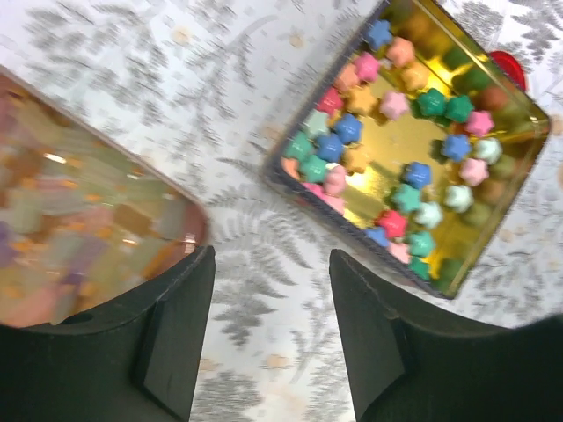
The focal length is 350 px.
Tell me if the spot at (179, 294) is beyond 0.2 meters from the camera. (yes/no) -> no
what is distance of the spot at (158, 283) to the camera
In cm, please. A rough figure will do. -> 10 centimeters
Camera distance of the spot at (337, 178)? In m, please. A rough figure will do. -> 0.26 meters
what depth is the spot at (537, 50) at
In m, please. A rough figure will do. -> 0.34 meters
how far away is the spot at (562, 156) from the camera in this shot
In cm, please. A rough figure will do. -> 35 centimeters
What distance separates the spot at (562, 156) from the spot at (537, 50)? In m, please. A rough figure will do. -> 0.11 meters
